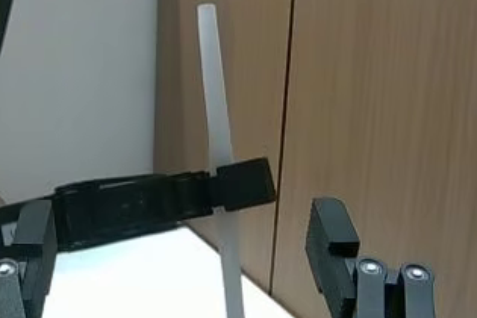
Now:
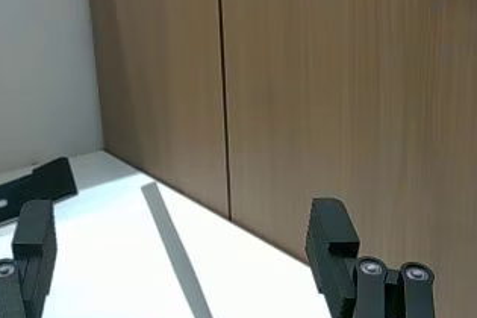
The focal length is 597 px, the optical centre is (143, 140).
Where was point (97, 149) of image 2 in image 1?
hidden
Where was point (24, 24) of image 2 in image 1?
[89, 63]
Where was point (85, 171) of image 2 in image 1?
hidden
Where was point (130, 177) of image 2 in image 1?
[173, 230]
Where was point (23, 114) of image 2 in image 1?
[75, 150]
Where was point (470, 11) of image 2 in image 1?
out of view
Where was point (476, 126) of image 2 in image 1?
out of view
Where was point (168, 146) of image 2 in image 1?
hidden
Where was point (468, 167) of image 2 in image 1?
out of view
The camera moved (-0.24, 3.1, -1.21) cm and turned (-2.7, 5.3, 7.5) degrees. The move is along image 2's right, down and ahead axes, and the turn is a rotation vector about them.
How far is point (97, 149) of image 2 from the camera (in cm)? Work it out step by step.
Match in image 1: hidden, so can't triangulate
Depth by eye ≈ 95.8 cm
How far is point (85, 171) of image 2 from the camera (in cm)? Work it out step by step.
Match in image 1: hidden, so can't triangulate
Depth by eye ≈ 86.0 cm
